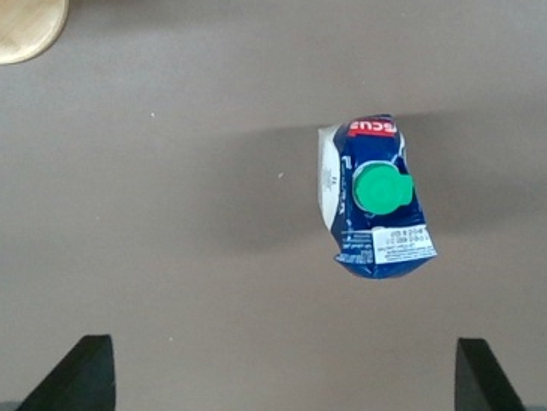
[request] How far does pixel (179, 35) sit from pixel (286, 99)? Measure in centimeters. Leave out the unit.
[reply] 11.4
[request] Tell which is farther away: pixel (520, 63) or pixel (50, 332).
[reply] pixel (50, 332)
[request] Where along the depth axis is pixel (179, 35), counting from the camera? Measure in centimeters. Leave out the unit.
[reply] 52.6
